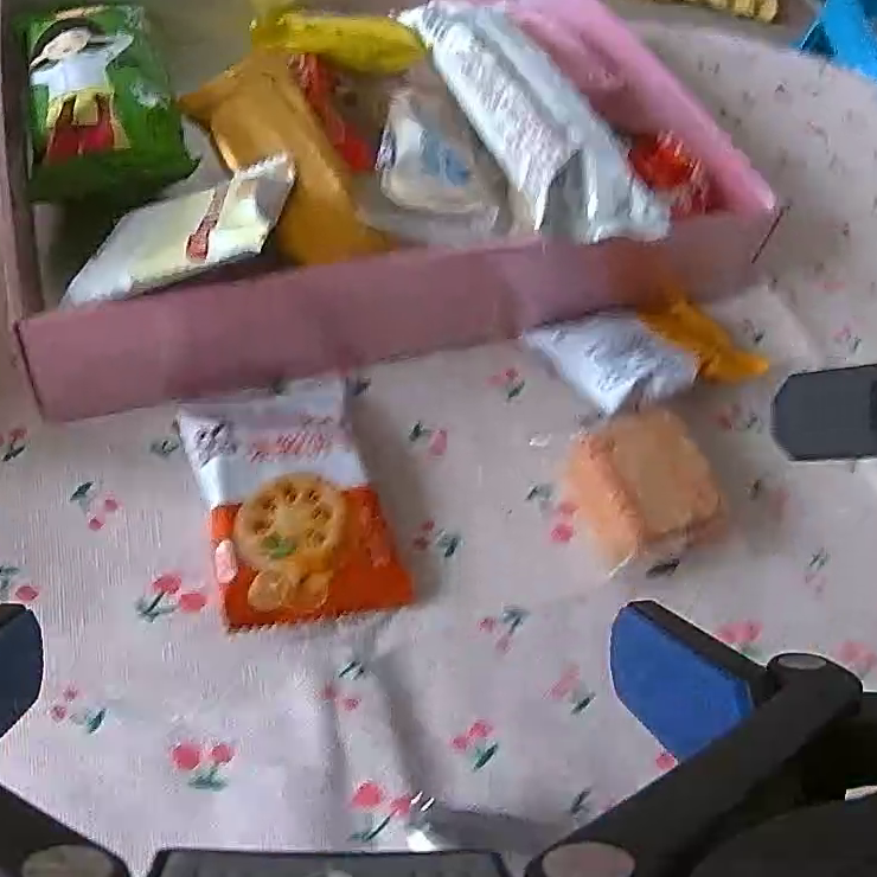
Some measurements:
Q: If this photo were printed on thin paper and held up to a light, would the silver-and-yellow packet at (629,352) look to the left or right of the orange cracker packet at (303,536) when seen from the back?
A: left
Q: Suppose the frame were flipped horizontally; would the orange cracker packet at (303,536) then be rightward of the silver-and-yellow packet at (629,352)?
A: yes
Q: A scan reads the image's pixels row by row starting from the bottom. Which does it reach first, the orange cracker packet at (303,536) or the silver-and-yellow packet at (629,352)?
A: the orange cracker packet
